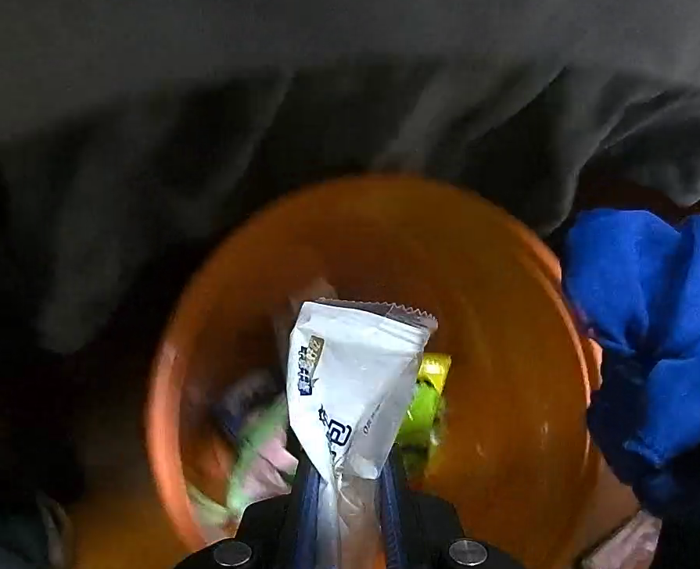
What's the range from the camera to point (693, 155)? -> 282 millimetres
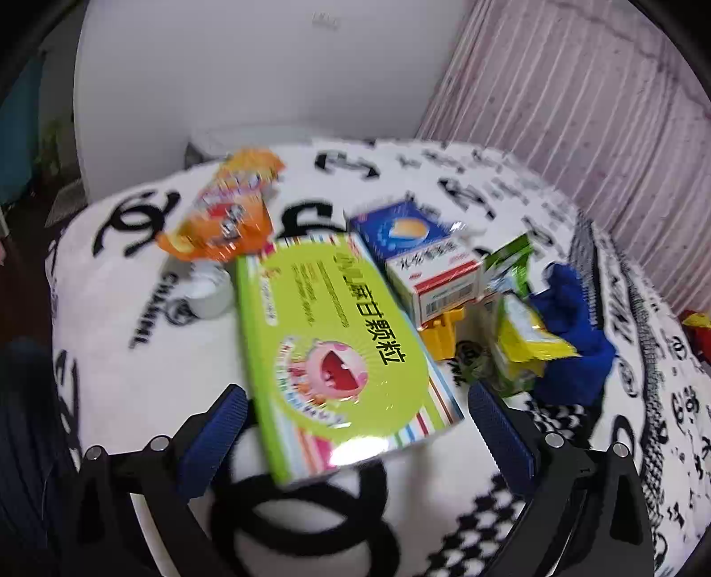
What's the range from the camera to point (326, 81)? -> 1250 millimetres
